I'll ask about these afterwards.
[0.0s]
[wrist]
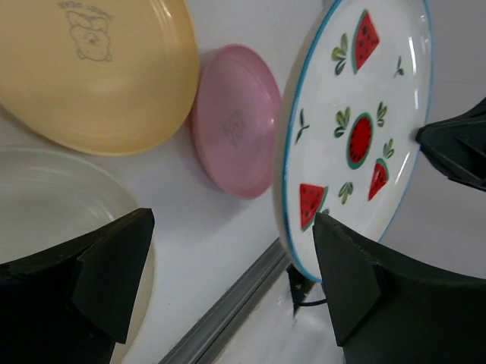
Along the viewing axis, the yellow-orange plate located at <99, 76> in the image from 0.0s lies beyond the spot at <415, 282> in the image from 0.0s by 18.3 centimeters.
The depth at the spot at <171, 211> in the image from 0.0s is 31.8 centimeters.
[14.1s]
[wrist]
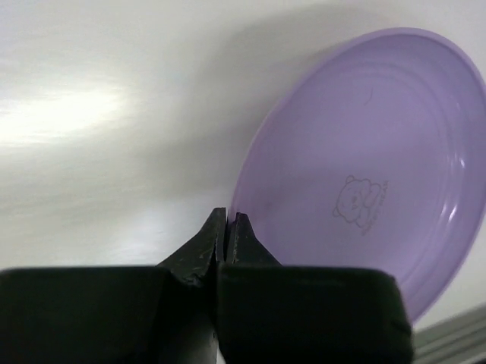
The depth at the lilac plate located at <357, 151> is 17.2 centimeters.
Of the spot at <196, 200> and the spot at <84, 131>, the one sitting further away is the spot at <196, 200>.
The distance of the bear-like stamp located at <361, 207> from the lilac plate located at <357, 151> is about 3.6 centimeters.
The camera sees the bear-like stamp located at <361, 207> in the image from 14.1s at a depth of 18.5 centimeters.
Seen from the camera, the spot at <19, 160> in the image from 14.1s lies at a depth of 15.0 centimeters.
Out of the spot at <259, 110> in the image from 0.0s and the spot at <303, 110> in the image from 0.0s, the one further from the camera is the spot at <259, 110> in the image from 0.0s.
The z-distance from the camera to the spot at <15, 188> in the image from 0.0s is 20.1 centimeters.
